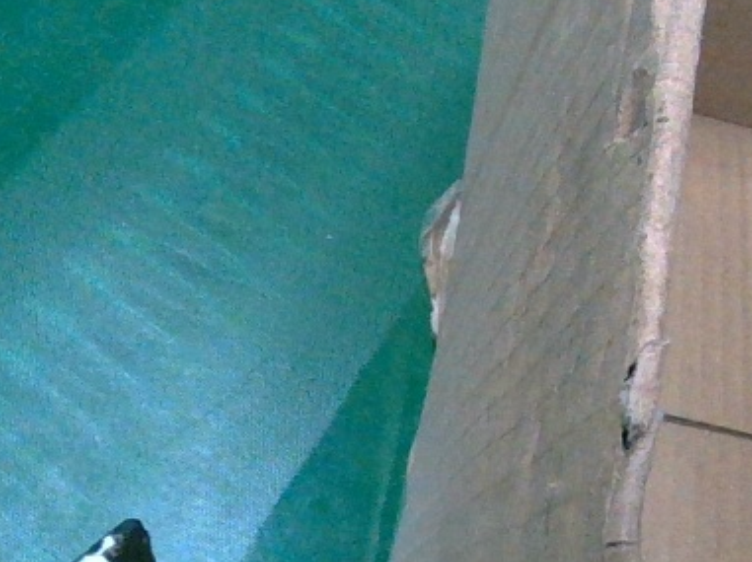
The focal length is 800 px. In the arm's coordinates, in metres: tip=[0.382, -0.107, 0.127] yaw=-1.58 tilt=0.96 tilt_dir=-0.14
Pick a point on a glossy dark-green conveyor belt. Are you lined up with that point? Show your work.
Glossy dark-green conveyor belt: pixel (117, 139)
Where the gripper would land if lowered vertically: (487, 544)
Gap right in the picture: about -0.095 m
Gap up in the picture: about 0.185 m
Picture right, in the arm's axes = (cos(yaw), sin(yaw)) = (cos(-1.58), sin(-1.58)) = (-0.009, -1.000)
Picture up, in the arm's axes = (-sin(yaw), cos(yaw)) = (1.000, -0.009)
Move = gap right * picture right + gap up * picture up = -0.095 * (-0.009, -1.000) + 0.185 * (1.000, -0.009) = (0.186, 0.093) m
Target = tip + move = (0.382, -0.107) + (0.186, 0.093) = (0.568, -0.014) m
Distance to move = sqrt(0.186^2 + 0.093^2) = 0.208 m
Lined up (within 0.02 m)? 0.208 >= 0.02, so no
